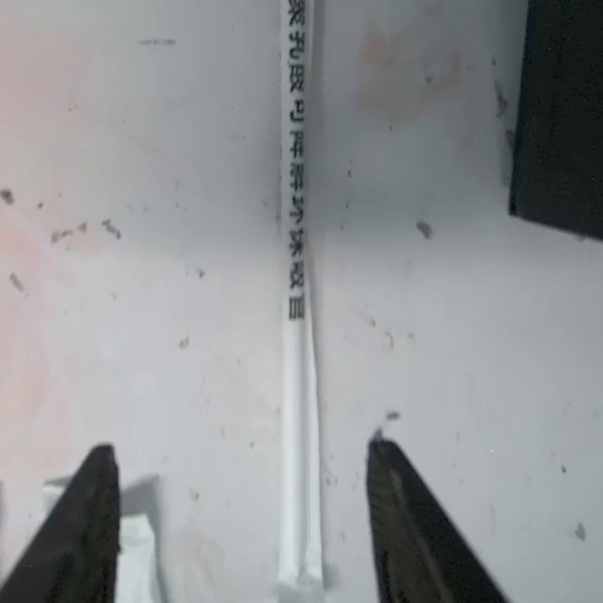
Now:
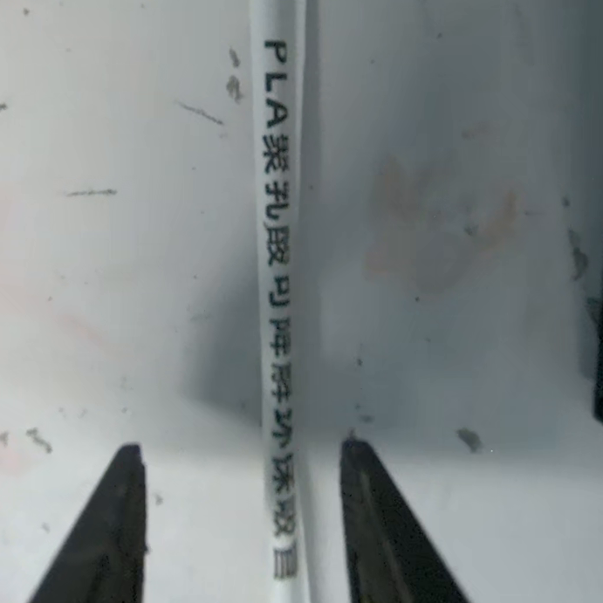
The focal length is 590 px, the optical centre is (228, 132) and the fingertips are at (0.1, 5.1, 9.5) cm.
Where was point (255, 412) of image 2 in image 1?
[275, 205]
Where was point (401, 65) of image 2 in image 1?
out of view
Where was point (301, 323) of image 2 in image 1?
[311, 135]
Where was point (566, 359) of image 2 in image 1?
[491, 173]
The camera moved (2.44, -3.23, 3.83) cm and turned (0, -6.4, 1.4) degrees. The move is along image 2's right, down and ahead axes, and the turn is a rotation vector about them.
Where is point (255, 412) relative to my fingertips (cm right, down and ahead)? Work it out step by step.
Same point in image 1: (275, 205)
Lens distortion: small
With the camera's turn undone = (275, 205) rotated by (0, 6.4, -1.4) degrees = (344, 204)
Shift in y = 204 − 412 = -208 px
Pixels from centre = 204 − 132 = 72 px
Depth = (focal length × move down − pixels from centre × move ahead) / shift = (590 × (-3.23) − 72 × 3.83) / (-208) = (-1905.7 − 275.76) / (-208) = -2181.46 / (-208) = 10.5 cm
Right of the camera ≈ 0.5 cm
Down from the camera ≈ 4.6 cm
From the fingertips = (right, down, depth) − fingertips = (0.5, 4.6, 10.5) − (0.1, 5.1, 9.5) = (0.4, -0.5, 1.0) cm
If I closed now, would that point be between the fingertips? maybe
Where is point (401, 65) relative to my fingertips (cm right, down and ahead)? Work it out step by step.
Same point in image 1: out of view, so can't triangulate
Depth ≈ 11.3 cm
Right of the camera = (x − centre x) × depth / focal length = (401 − 228) × 11.3 / 590 = 3.3 cm
Down from the camera = (y − centre y) × depth / focal length = (65 − 132) × 11.3 / 590 = -1.3 cm
From the fingertips = (right, down, depth) − fingertips = (3.3, -1.3, 11.3) − (0.1, 5.1, 9.5) = (3.2, -6.4, 1.8) cm
If I closed now, would that point be between the fingertips? no
